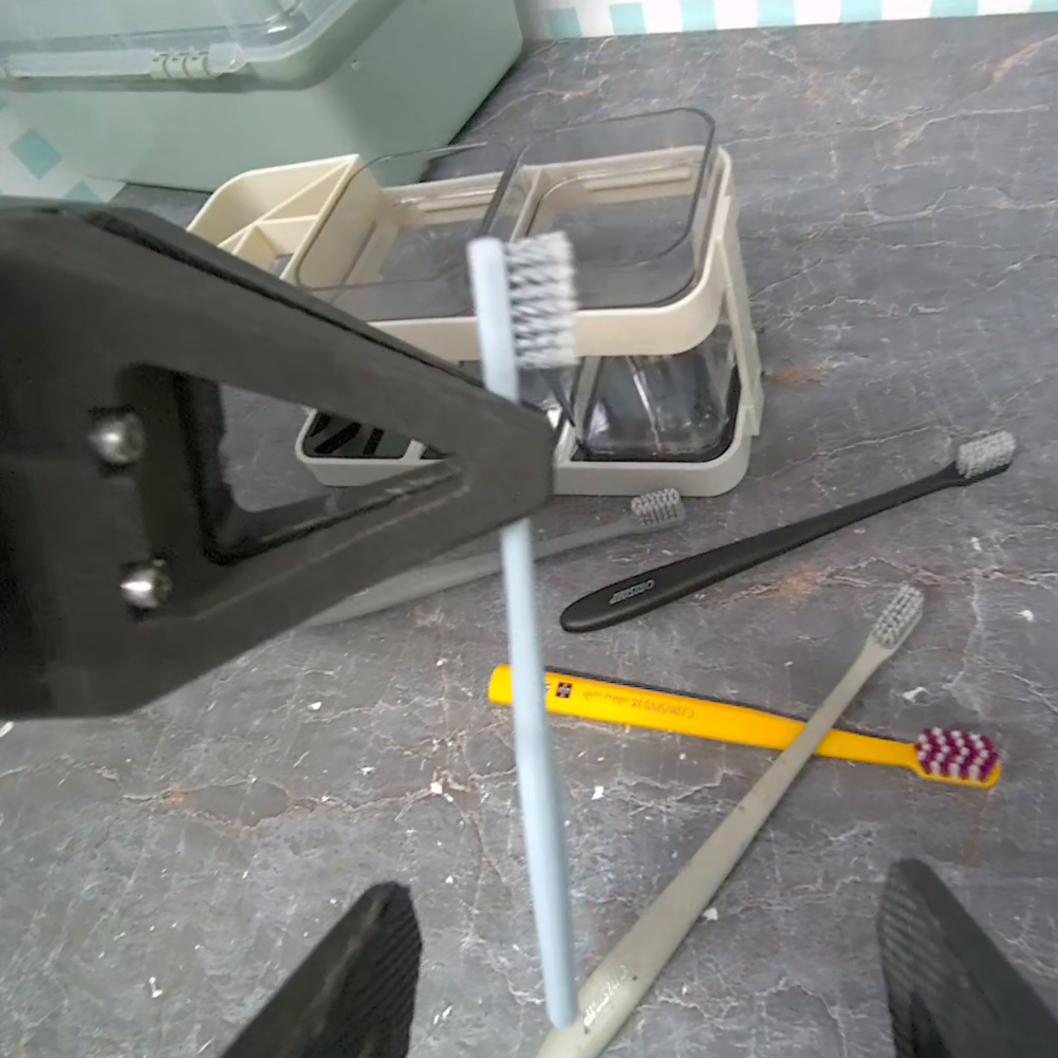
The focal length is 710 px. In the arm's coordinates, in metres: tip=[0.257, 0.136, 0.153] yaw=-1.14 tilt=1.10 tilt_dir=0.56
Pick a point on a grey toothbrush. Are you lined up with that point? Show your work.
Grey toothbrush: pixel (654, 512)
Spot straight below the gripper: (756, 1015)
Error right in the picture ≈ -0.026 m
Error up in the picture ≈ 0.166 m
Picture right, in the arm's axes = (cos(yaw), sin(yaw)) = (cos(-1.14), sin(-1.14)) = (0.418, -0.909)
Picture up, in the arm's axes = (-sin(yaw), cos(yaw)) = (0.909, 0.418)
Move = error right * picture right + error up * picture up = -0.026 * (0.418, -0.909) + 0.166 * (0.909, 0.418) = (0.140, 0.093) m
New position = tip + move = (0.257, 0.136) + (0.140, 0.093) = (0.397, 0.229) m
Length of the move = sqrt(0.140^2 + 0.093^2) = 0.168 m
Lined up (within 0.02 m)? 0.168 >= 0.02, so no
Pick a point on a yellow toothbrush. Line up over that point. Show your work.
Yellow toothbrush: pixel (958, 758)
Spot straight below the gripper: (756, 1015)
Error right in the picture ≈ 0.068 m
Error up in the picture ≈ 0.060 m
Picture right, in the arm's axes = (cos(yaw), sin(yaw)) = (cos(-1.14), sin(-1.14)) = (0.418, -0.909)
Picture up, in the arm's axes = (-sin(yaw), cos(yaw)) = (0.909, 0.418)
Move = error right * picture right + error up * picture up = 0.068 * (0.418, -0.909) + 0.060 * (0.909, 0.418) = (0.083, -0.037) m
New position = tip + move = (0.257, 0.136) + (0.083, -0.037) = (0.340, 0.099) m
Length of the move = sqrt(0.083^2 + (-0.037)^2) = 0.091 m
Already lined up (within 0.02 m)? 0.091 >= 0.02, so no
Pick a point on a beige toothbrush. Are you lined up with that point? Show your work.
Beige toothbrush: pixel (633, 965)
Spot straight below the gripper: (756, 1015)
Error right in the picture ≈ -0.036 m
Error up in the picture ≈ 0.012 m
Picture right, in the arm's axes = (cos(yaw), sin(yaw)) = (cos(-1.14), sin(-1.14)) = (0.418, -0.909)
Picture up, in the arm's axes = (-sin(yaw), cos(yaw)) = (0.909, 0.418)
Move = error right * picture right + error up * picture up = -0.036 * (0.418, -0.909) + 0.012 * (0.909, 0.418) = (-0.004, 0.038) m
New position = tip + move = (0.257, 0.136) + (-0.004, 0.038) = (0.253, 0.174) m
Length of the move = sqrt((-0.004)^2 + 0.038^2) = 0.038 m
Lined up (within 0.02 m)? 0.038 >= 0.02, so no
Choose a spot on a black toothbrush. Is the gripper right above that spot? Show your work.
Black toothbrush: pixel (985, 455)
Spot straight below the gripper: (756, 1015)
Error right in the picture ≈ 0.103 m
Error up in the picture ≈ 0.164 m
Picture right, in the arm's axes = (cos(yaw), sin(yaw)) = (cos(-1.14), sin(-1.14)) = (0.418, -0.909)
Picture up, in the arm's axes = (-sin(yaw), cos(yaw)) = (0.909, 0.418)
Move = error right * picture right + error up * picture up = 0.103 * (0.418, -0.909) + 0.164 * (0.909, 0.418) = (0.192, -0.025) m
New position = tip + move = (0.257, 0.136) + (0.192, -0.025) = (0.449, 0.111) m
Length of the move = sqrt(0.192^2 + (-0.025)^2) = 0.194 m
Lined up (within 0.02 m)? 0.194 >= 0.02, so no
